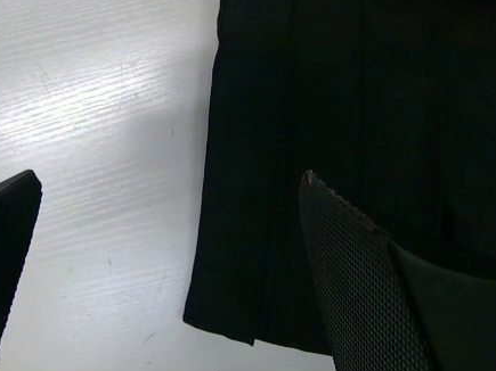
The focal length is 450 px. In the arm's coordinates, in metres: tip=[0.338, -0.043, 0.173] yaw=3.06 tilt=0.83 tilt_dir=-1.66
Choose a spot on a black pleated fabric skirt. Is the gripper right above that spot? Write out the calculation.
Black pleated fabric skirt: at (379, 71)
Spot straight below the gripper: (174, 139)
Error right in the picture ≈ 0.138 m
Error up in the picture ≈ 0.048 m
Picture right, in the arm's axes = (cos(yaw), sin(yaw)) = (cos(3.06), sin(3.06)) = (-0.997, 0.082)
Picture up, in the arm's axes = (-sin(yaw), cos(yaw)) = (-0.082, -0.997)
Move = error right × picture right + error up × picture up = 0.138 × (-0.997, 0.082) + 0.048 × (-0.082, -0.997) = (-0.142, -0.037) m
Goal = tip + move = (0.338, -0.043) + (-0.142, -0.037) = (0.196, -0.080) m
Distance to move = √((-0.142)² + (-0.037)²) = 0.147 m
Lined up (within 0.02 m)? 0.147 ≥ 0.02, so no
